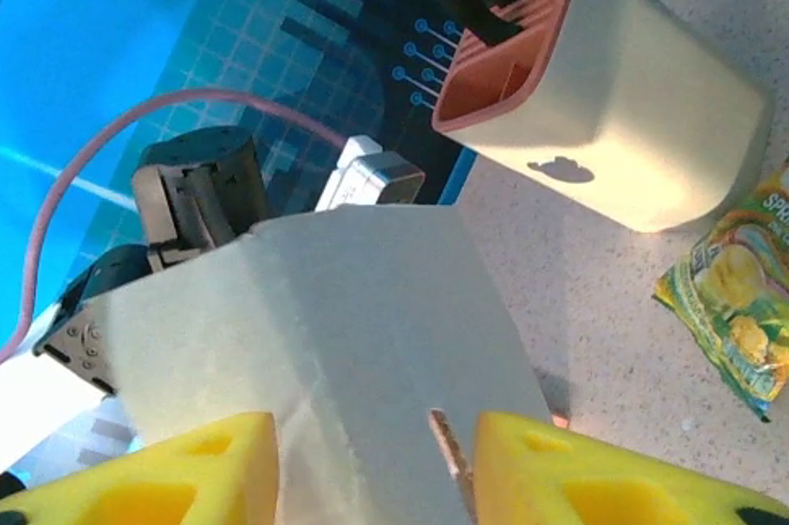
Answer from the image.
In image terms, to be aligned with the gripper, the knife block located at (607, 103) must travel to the left.
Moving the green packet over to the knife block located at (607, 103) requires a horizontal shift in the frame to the left.
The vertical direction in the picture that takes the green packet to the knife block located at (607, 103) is up.
